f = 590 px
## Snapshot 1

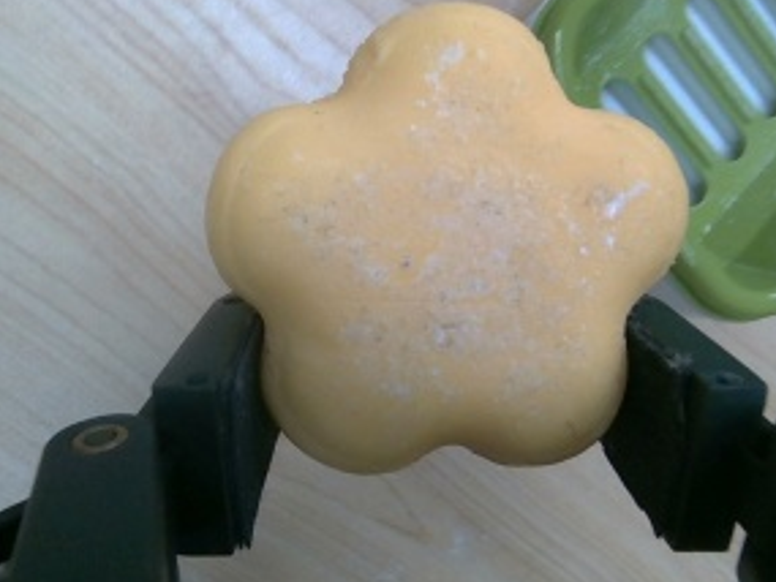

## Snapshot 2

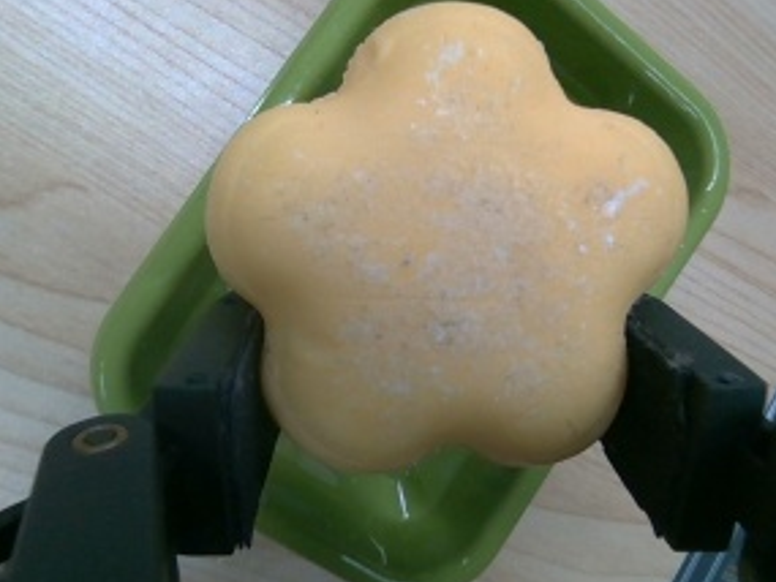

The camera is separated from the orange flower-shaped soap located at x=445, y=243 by 7 centimetres.
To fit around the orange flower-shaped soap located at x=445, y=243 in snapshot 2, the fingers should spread 6 centimetres.
